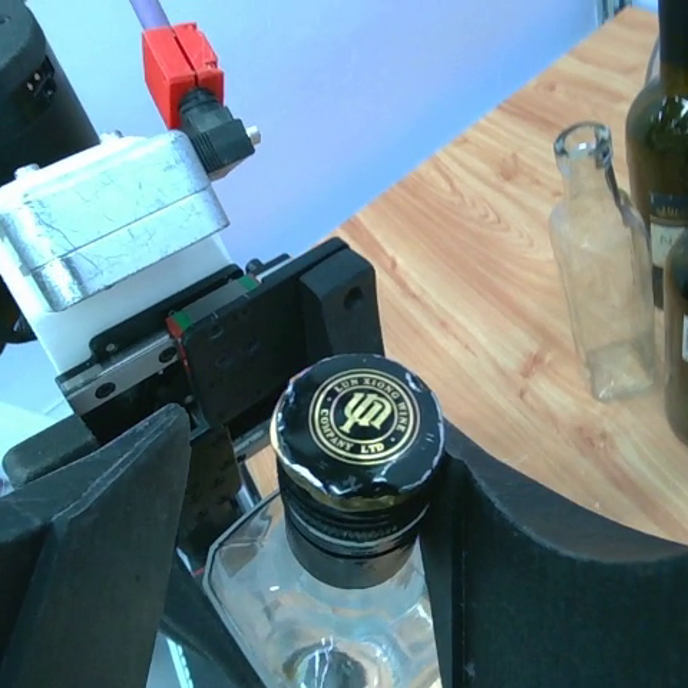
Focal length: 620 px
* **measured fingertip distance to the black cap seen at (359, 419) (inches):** 1.6
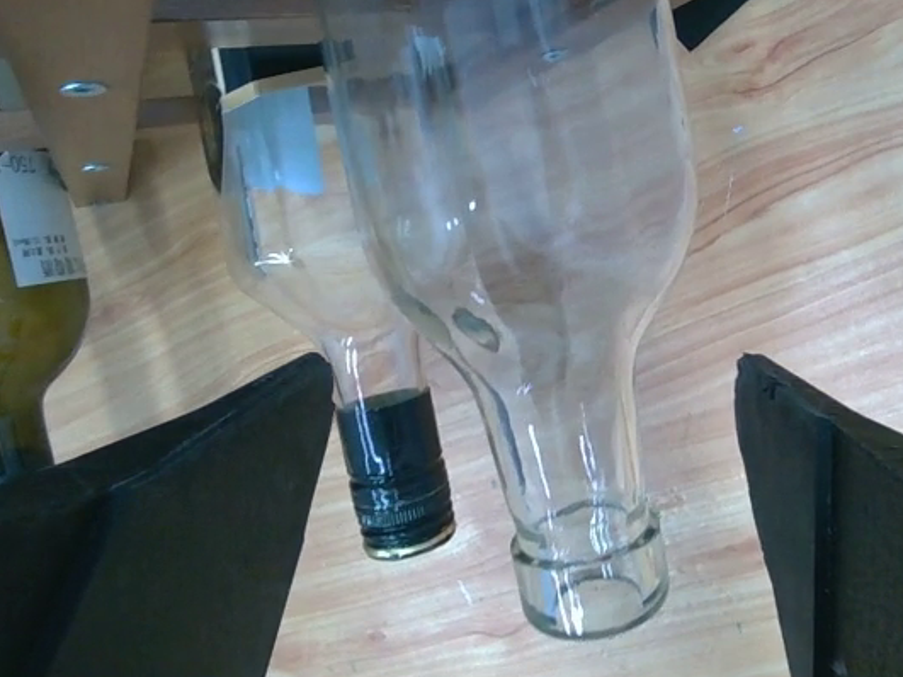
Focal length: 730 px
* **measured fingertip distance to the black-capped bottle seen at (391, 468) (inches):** 3.4
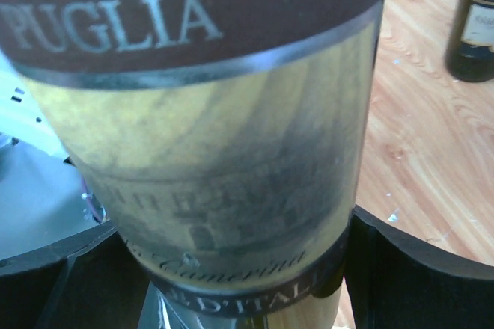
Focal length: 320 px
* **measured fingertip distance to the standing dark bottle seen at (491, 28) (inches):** 13.8
